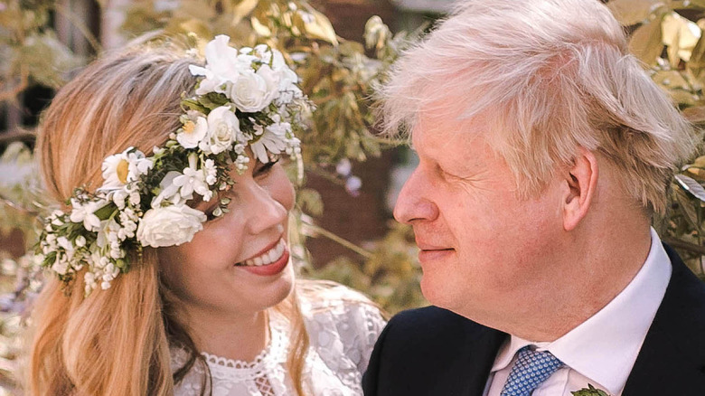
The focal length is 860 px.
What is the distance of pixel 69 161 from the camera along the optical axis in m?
2.64

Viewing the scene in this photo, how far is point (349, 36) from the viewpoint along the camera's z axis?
27.4ft

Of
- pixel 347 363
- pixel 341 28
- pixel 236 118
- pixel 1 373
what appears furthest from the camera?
pixel 341 28

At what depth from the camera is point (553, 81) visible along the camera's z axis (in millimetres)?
2016

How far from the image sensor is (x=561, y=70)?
2.03 m

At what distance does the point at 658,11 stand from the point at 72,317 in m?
1.98

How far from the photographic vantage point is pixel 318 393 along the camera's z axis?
280 cm

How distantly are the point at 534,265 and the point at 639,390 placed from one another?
0.37m

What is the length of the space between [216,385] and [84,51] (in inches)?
253

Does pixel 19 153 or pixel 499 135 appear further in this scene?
pixel 19 153

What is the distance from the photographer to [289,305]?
312 centimetres

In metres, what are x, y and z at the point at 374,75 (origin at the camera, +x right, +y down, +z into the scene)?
(0.08, -0.46, 3.26)

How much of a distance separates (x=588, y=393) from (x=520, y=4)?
972 mm

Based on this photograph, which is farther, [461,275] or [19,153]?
[19,153]

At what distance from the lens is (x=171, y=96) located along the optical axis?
2.58 m

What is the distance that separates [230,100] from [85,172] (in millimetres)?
505

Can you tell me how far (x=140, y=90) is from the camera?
8.58 ft

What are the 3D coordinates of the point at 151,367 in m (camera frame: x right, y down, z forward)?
(-0.61, 0.51, 2.61)

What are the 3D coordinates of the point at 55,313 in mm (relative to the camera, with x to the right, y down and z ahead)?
(-953, 370, 2760)

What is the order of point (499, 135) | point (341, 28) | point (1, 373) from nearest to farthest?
1. point (499, 135)
2. point (1, 373)
3. point (341, 28)

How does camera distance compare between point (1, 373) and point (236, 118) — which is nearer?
point (236, 118)

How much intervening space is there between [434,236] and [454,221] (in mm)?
70

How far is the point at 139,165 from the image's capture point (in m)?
2.45
